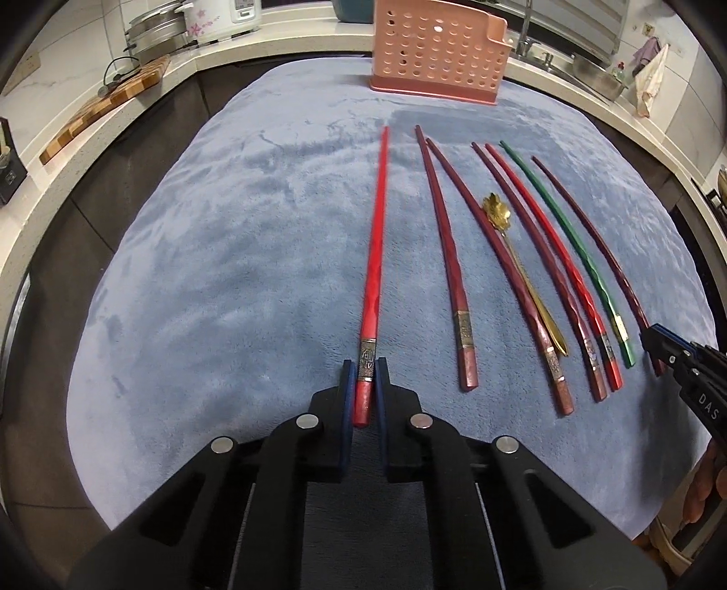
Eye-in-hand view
Input: Which object, point <355, 94> or point <542, 353>, has more distance to the camera?
Output: point <355, 94>
Input: So how far away from us is point <270, 404> in this picture? I need it in cm.
Output: 11.6
Input: Which is at less depth: point <520, 193> or point <409, 129>?
Output: point <520, 193>
Input: distance camera point <304, 131>
I need it in cm.
Output: 22.8
Input: Looking at this photo, what's the depth of point <583, 199>? I need it in cm.
Output: 20.2
Input: Tell me how far it is between point <355, 94> and point <270, 404>. I need it in cm.
Output: 34.8
